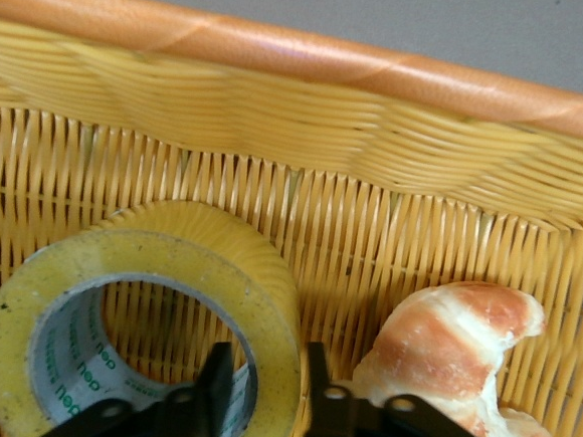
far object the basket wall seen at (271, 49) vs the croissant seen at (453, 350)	croissant
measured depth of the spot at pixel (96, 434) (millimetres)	99
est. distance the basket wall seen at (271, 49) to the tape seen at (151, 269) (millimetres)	75
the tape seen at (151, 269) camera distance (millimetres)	122
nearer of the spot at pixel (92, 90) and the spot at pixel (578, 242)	spot at pixel (92, 90)
